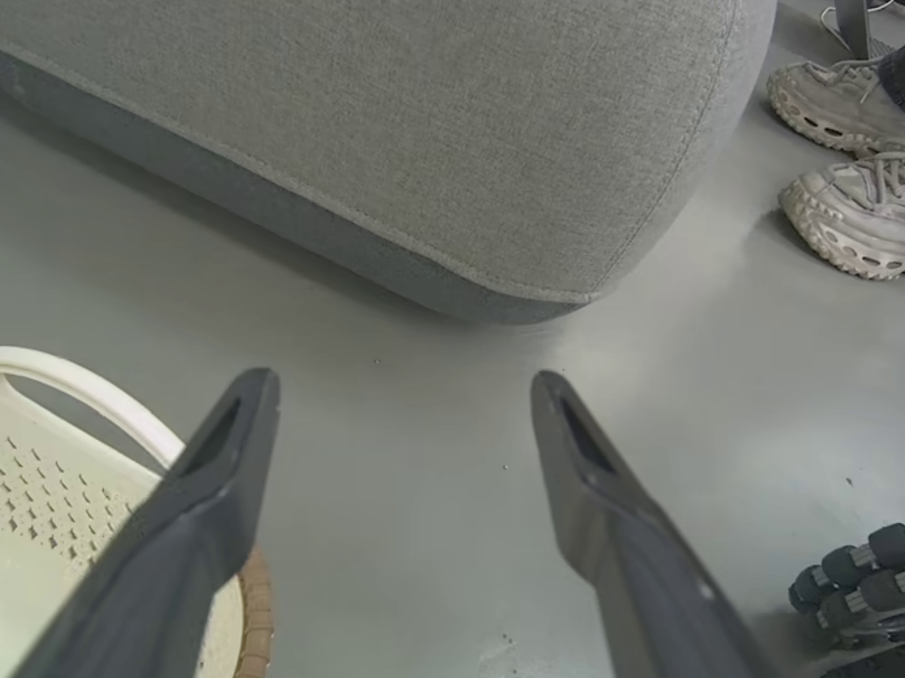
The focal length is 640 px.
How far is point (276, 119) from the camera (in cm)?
38.3
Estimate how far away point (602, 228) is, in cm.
36.1
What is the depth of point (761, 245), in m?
0.713
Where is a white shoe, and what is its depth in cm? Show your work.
Pixel: (873, 207)
Opposite edges: (863, 159), (893, 277)
Size in the image = sqrt((893 - 863)**2 + (277 - 159)**2) = 122 px
True size ~ 14.0 cm
Distance from the camera = focal length * true size / size in the image = 640 * 14.0 / 122 = 73.4 cm
